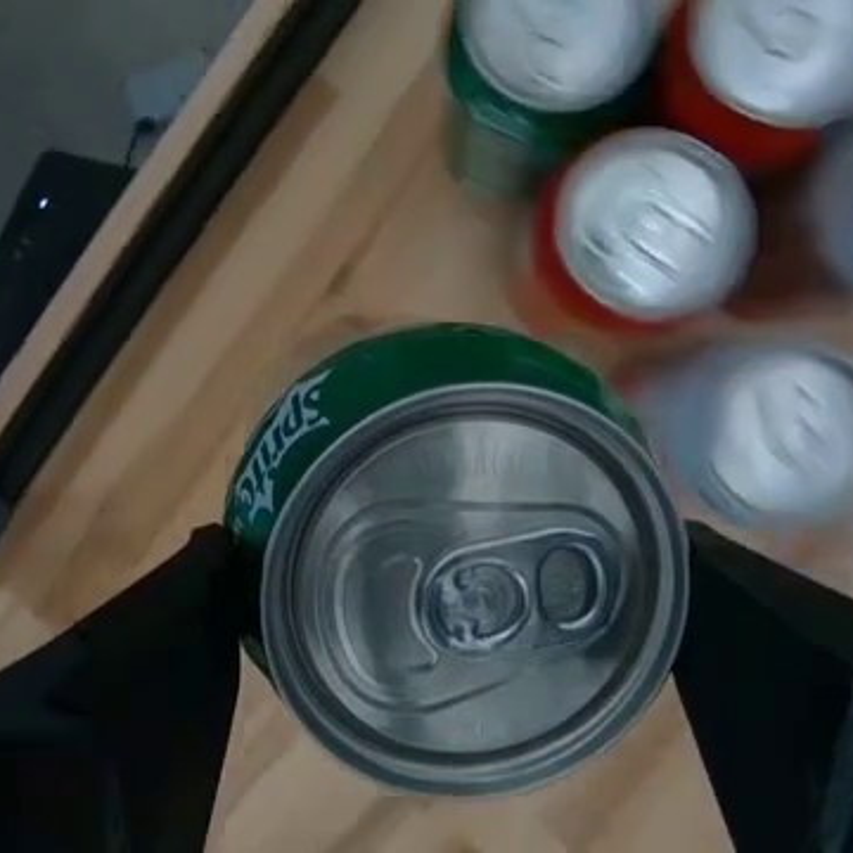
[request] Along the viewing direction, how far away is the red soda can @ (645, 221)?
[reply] 23.1 cm
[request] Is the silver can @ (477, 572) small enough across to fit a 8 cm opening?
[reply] yes
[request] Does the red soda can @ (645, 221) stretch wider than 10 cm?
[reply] no
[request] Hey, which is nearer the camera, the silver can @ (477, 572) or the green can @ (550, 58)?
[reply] the silver can
